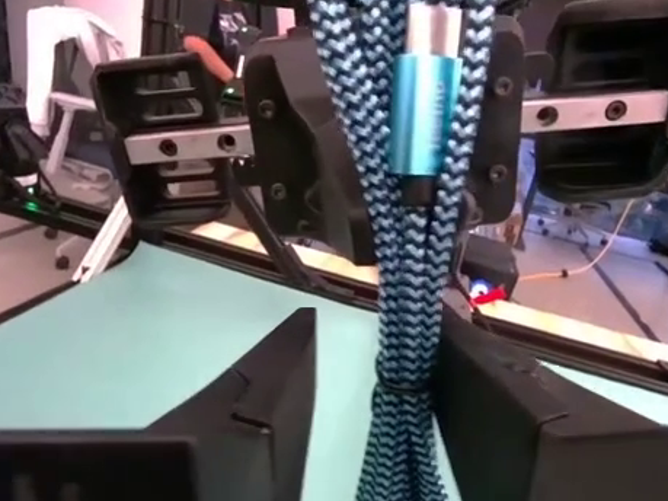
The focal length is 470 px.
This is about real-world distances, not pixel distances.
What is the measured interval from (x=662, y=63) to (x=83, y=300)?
53.2 cm

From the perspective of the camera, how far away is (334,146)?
0.10m

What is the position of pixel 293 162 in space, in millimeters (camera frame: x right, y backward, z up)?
(-12, -141, 26)

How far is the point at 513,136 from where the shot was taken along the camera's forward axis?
0.444 feet

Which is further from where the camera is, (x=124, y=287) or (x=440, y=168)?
(x=124, y=287)

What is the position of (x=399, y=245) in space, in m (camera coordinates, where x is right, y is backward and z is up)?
(0.011, -0.080, 0.001)

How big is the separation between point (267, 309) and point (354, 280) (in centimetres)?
15.0

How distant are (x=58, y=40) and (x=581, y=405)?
8.652 feet

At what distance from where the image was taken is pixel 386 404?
0.09 metres

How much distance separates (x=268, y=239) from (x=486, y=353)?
536 millimetres

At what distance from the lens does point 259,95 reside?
0.13 m

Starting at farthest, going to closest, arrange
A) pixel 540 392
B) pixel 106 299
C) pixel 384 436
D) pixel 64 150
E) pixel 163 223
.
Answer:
pixel 64 150 > pixel 106 299 > pixel 163 223 > pixel 384 436 > pixel 540 392

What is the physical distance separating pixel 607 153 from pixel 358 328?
1.380 feet

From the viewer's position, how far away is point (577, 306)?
295.7 centimetres

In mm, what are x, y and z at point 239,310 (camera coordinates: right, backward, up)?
(-110, -550, -70)

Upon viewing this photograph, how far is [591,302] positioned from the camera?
307.6 centimetres

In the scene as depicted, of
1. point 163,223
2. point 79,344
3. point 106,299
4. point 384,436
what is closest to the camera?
point 384,436

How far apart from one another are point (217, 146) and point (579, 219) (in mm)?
4759

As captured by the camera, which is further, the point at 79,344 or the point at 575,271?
the point at 575,271

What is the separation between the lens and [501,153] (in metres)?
0.14

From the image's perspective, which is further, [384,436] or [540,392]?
[384,436]

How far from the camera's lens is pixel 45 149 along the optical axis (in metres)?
0.71

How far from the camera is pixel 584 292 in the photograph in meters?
3.22
